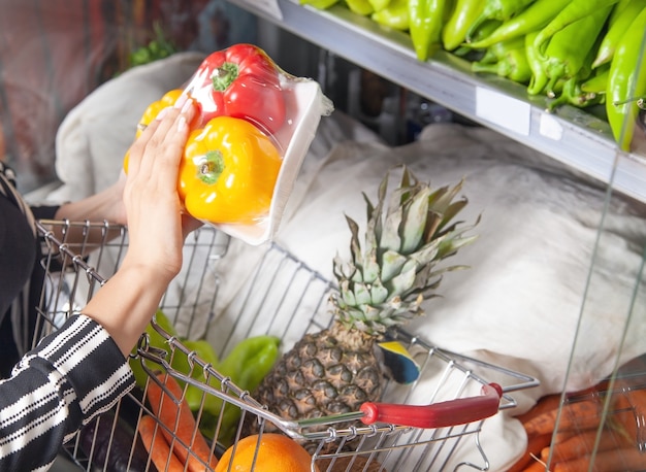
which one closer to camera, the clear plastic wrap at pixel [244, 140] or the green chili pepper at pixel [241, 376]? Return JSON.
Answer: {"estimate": "clear plastic wrap"}
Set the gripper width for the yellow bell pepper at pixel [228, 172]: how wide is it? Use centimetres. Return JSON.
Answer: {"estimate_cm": 8.6}
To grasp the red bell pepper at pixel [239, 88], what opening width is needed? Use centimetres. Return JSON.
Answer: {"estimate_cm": 7.9}
